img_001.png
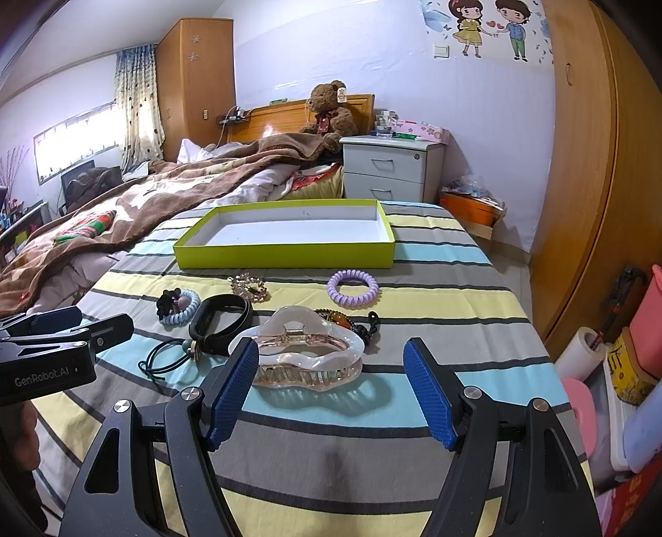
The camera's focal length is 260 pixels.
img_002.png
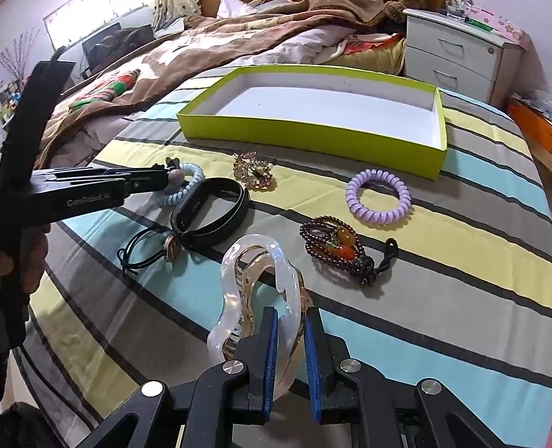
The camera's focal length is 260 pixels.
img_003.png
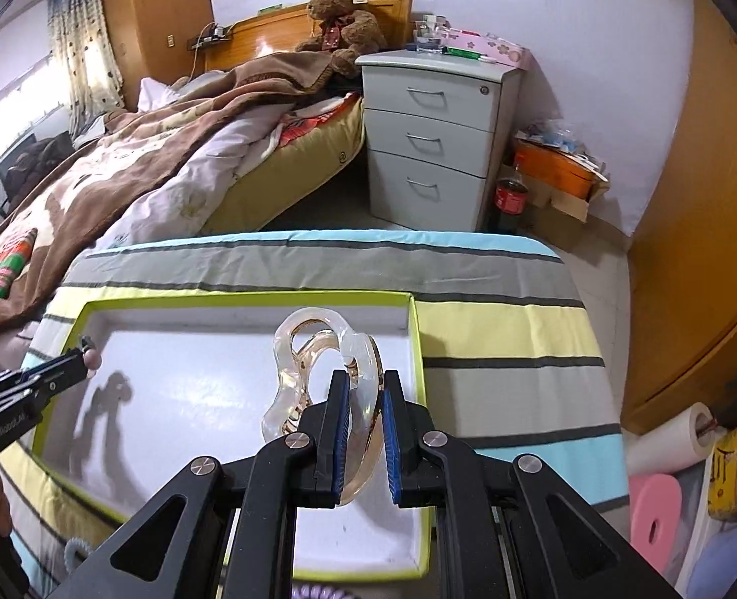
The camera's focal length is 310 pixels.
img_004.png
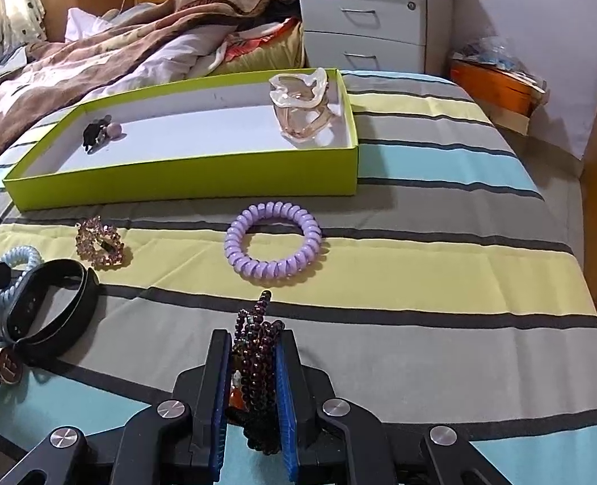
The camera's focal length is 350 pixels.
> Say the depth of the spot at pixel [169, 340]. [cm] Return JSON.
{"answer_cm": 14.7}
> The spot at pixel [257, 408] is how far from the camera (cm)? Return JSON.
{"answer_cm": 10.6}
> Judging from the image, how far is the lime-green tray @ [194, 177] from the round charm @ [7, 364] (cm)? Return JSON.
{"answer_cm": 15.3}
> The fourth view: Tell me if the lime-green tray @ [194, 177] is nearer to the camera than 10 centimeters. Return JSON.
{"answer": false}
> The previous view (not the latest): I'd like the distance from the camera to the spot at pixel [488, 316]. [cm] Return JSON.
{"answer_cm": 20.5}
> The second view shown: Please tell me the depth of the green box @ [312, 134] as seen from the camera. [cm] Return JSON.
{"answer_cm": 21.8}
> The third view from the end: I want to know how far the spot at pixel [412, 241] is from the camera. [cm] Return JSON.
{"answer_cm": 16.4}
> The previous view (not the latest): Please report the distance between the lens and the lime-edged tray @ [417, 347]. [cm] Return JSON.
{"answer_cm": 15.9}
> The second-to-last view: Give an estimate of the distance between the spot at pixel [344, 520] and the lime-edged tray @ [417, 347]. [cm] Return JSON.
{"answer_cm": 10.0}
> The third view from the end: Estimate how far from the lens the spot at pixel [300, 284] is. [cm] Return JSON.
{"answer_cm": 12.7}
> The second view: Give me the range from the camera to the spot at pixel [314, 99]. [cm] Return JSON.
{"answer_cm": 29.9}
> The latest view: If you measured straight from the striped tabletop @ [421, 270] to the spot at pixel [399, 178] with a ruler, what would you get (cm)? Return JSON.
{"answer_cm": 7.7}
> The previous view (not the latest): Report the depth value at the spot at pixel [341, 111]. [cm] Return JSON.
{"answer_cm": 78.7}
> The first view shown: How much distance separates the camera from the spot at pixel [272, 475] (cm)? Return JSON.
{"answer_cm": 11.3}
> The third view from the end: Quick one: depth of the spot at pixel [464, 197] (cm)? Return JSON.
{"answer_cm": 17.9}
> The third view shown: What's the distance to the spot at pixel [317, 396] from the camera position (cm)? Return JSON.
{"answer_cm": 17.3}
